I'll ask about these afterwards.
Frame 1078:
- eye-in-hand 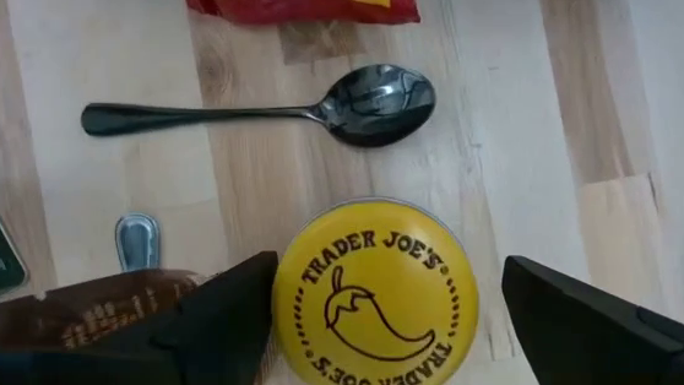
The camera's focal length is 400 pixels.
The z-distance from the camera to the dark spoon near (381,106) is 7.1 in.
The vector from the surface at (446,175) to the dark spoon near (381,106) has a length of 1.9 in.
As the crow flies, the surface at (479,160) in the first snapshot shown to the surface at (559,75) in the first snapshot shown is 2.3 in.
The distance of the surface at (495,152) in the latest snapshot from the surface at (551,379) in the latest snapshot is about 5.3 in.
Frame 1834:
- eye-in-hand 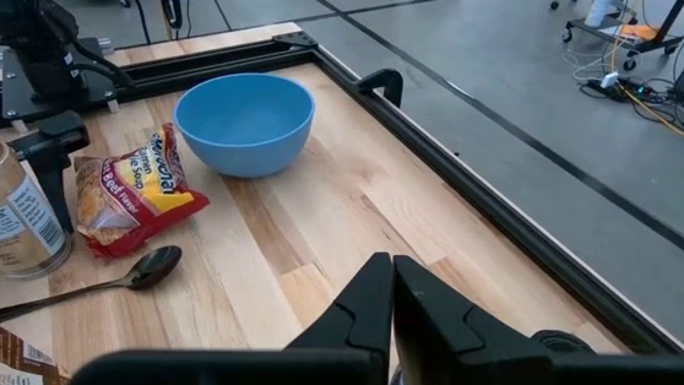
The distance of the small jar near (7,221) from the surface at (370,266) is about 13.6 in.
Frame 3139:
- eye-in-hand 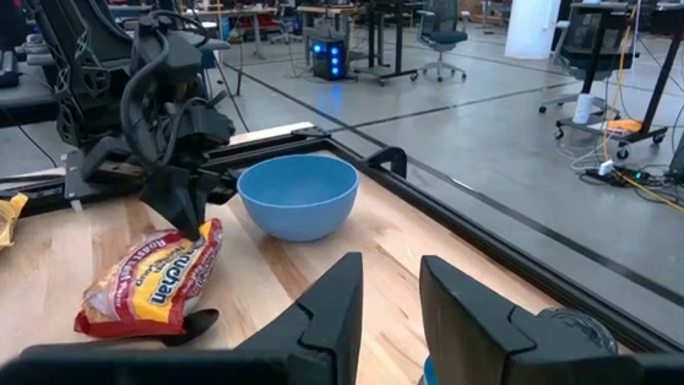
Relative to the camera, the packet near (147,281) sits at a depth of 14.5 in.
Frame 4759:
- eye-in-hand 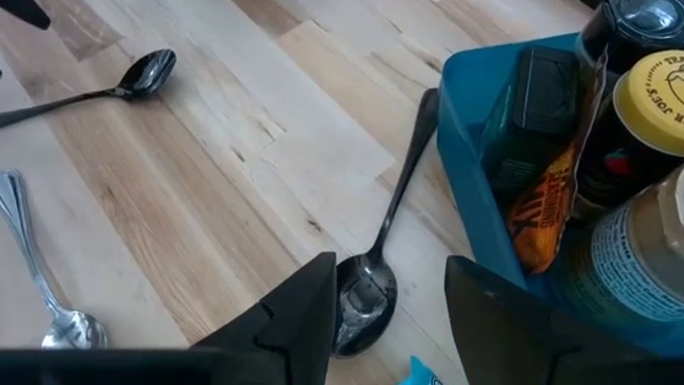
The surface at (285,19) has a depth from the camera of 13.5 in.
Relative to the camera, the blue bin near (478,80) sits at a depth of 9.8 in.
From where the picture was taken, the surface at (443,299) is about 9.4 in away.
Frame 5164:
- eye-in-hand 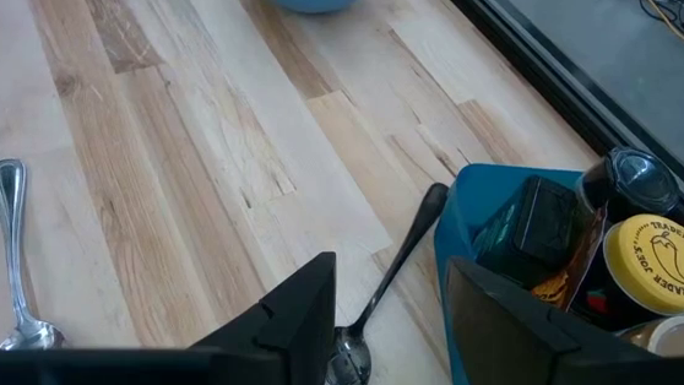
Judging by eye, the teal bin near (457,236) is 9.3 in from the camera.
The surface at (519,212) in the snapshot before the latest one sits 8.3 in from the camera.
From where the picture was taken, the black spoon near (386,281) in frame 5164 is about 10.7 in away.
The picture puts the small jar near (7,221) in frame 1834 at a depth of 12.4 in.
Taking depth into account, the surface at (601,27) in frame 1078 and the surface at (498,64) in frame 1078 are 2.2 in apart.
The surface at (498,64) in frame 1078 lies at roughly 7.8 in from the camera.
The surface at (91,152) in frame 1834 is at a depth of 19.4 in.
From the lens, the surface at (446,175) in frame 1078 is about 7.8 in away.
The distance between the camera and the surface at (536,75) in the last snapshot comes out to 15.7 in.
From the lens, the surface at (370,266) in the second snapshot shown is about 3.7 in away.
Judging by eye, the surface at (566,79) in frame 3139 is 193.6 in from the camera.
